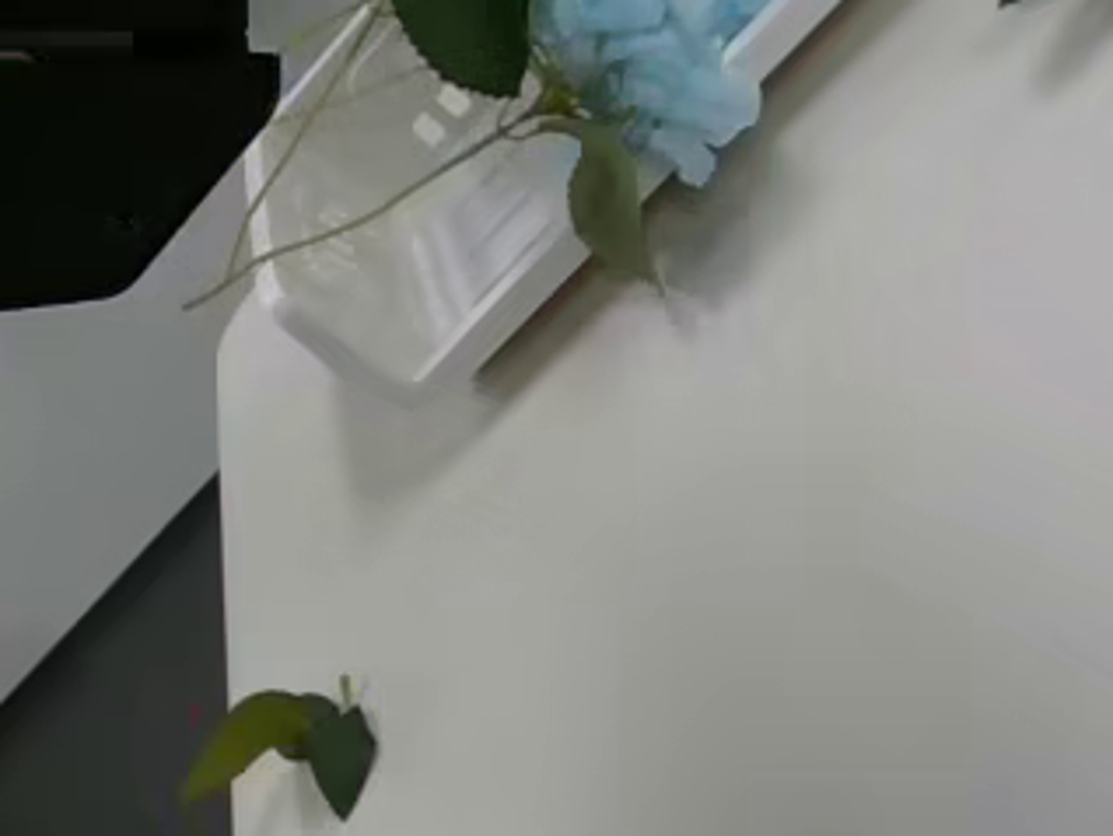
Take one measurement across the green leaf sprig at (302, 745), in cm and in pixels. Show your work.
True span ~ 7.9 cm
Endpoints: (211, 735), (375, 753)
Apparent span = sqrt((375 - 211)**2 + (753 - 735)**2) = 165 px
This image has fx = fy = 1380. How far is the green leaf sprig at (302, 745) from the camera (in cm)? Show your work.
Distance = focal length * true span / apparent span = 1380 * 7.9 / 165 = 66.1 cm
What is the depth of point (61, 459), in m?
2.887
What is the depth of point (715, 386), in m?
0.583
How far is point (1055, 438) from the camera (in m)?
0.435
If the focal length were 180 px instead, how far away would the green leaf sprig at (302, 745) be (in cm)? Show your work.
Distance = focal length * true span / apparent span = 180 * 7.9 / 165 = 8.6 cm
